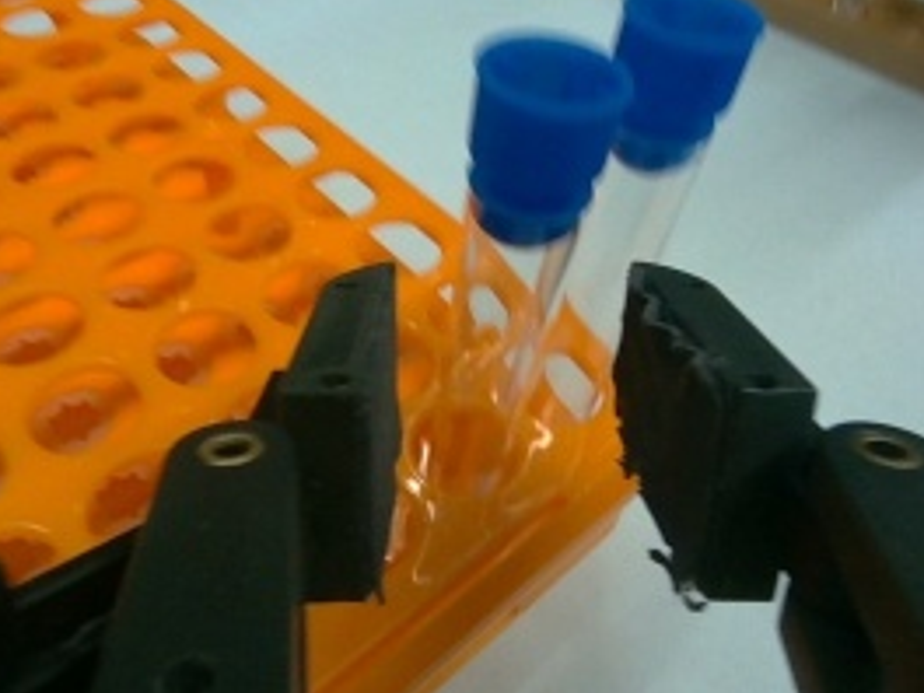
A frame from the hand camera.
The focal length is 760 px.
<question>If you rotated the image a half turn, which side of the blue-capped test tube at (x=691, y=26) would the blue cap at (x=551, y=85) be on, right or left?</question>
<answer>Right.</answer>
<question>Were this image turned on its side counterclockwise, would the blue cap at (x=551, y=85) be shown below or above the blue-capped test tube?</question>
<answer>Below.</answer>
